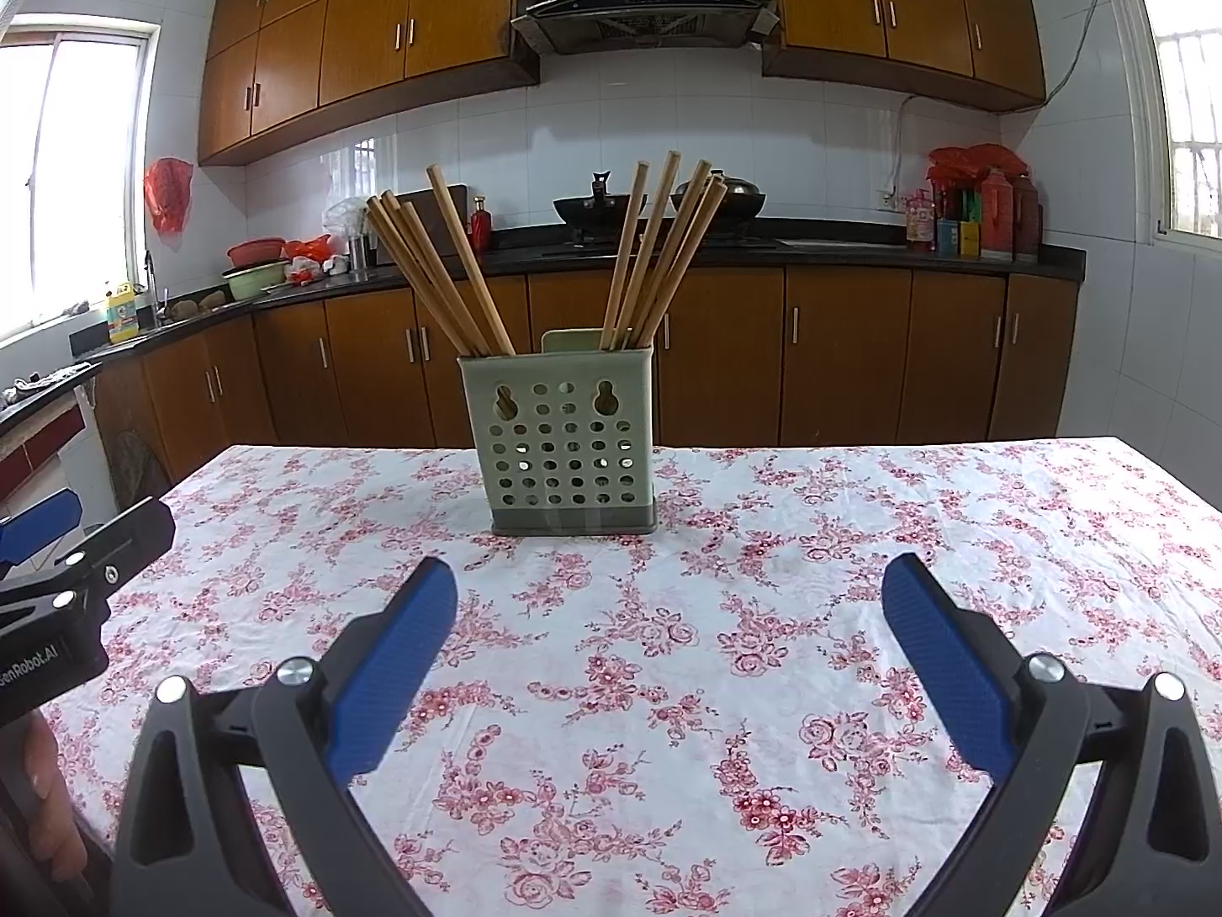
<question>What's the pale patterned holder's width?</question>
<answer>12.6 cm, roughly.</answer>
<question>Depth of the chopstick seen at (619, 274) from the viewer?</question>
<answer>Around 28.9 cm.</answer>
